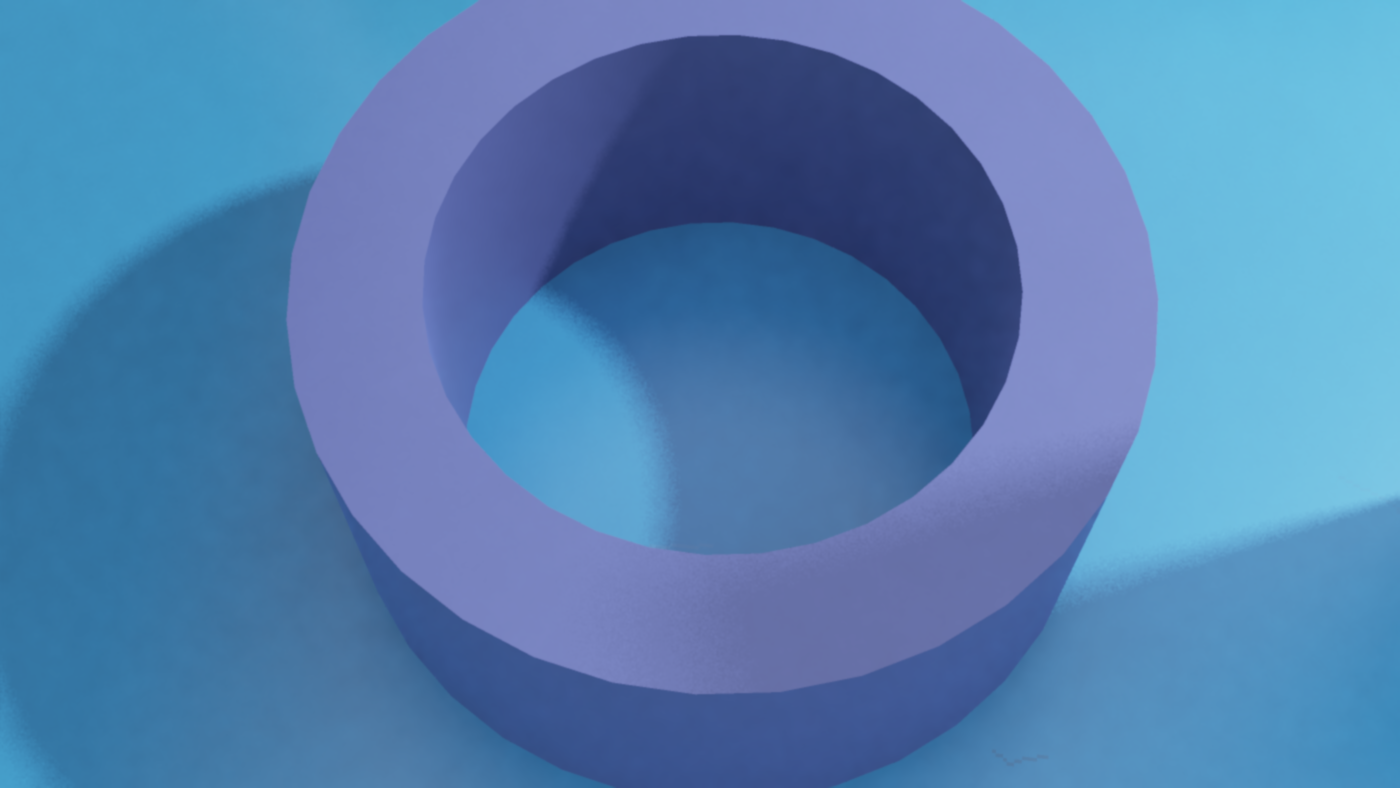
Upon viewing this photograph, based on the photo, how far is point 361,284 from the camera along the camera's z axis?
236 millimetres

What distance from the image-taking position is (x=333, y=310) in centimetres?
23.5

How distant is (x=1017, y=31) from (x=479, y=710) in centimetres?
14.6

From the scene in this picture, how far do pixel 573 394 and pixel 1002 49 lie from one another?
8.2cm

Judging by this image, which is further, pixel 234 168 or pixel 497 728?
pixel 234 168

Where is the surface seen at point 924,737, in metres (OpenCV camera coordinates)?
(0.031, 0.047, 0.254)

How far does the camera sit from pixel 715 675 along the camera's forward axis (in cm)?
21.3

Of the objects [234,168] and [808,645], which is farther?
[234,168]

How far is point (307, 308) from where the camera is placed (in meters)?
0.235

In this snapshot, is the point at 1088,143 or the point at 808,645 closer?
the point at 808,645

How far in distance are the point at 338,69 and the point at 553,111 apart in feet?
0.225

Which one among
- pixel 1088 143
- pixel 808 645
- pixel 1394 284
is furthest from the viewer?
pixel 1394 284

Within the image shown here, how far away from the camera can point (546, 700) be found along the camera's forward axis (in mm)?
229

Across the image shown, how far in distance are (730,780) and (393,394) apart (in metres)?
0.068

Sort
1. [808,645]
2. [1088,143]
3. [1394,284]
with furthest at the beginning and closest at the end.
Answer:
[1394,284] → [1088,143] → [808,645]

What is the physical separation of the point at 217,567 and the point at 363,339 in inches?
2.24

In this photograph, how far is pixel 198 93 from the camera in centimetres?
30.8

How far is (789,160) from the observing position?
0.278 m

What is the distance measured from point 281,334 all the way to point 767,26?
91mm

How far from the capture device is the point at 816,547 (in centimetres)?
22.0

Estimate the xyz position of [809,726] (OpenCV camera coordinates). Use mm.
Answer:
(13, 40, 227)

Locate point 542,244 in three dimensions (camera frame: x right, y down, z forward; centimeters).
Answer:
(-2.4, -2.3, 28.2)

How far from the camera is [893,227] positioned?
27.9 cm
